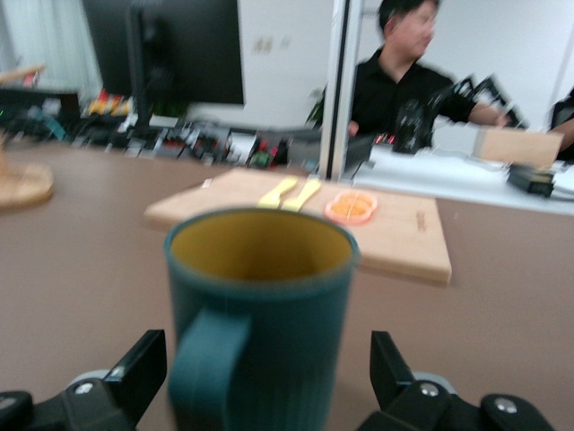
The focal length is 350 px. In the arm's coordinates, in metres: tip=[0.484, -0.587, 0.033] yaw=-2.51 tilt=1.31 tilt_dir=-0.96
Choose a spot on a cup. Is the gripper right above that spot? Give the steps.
Cup: pixel (260, 276)
Where the gripper would land: (264, 411)
Error right in the picture: about -0.006 m
Error up in the picture: about 0.031 m
Picture right, in the arm's axes = (cos(yaw), sin(yaw)) = (cos(-2.51), sin(-2.51)) = (-0.807, -0.590)
Picture up, in the arm's axes = (-sin(yaw), cos(yaw)) = (0.590, -0.807)
Move = error right * picture right + error up * picture up = -0.006 * (-0.807, -0.590) + 0.031 * (0.590, -0.807) = (0.023, -0.021) m
Target = tip + move = (0.484, -0.587) + (0.023, -0.021) = (0.507, -0.608) m
Distance to move = sqrt(0.023^2 + (-0.021)^2) = 0.031 m
Lined up (within 0.02 m)? 0.031 >= 0.02, so no
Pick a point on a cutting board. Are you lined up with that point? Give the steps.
Cutting board: pixel (401, 241)
Where the gripper would land: (264, 411)
Error right in the picture: about 0.128 m
Error up in the picture: about 0.197 m
Picture right, in the arm's axes = (cos(yaw), sin(yaw)) = (cos(-2.51), sin(-2.51)) = (-0.807, -0.590)
Picture up, in the arm's axes = (-sin(yaw), cos(yaw)) = (0.590, -0.807)
Move = error right * picture right + error up * picture up = 0.128 * (-0.807, -0.590) + 0.197 * (0.590, -0.807) = (0.013, -0.234) m
Target = tip + move = (0.484, -0.587) + (0.013, -0.234) = (0.497, -0.821) m
Distance to move = sqrt(0.013^2 + (-0.234)^2) = 0.234 m
Lined up (within 0.02 m)? 0.234 >= 0.02, so no
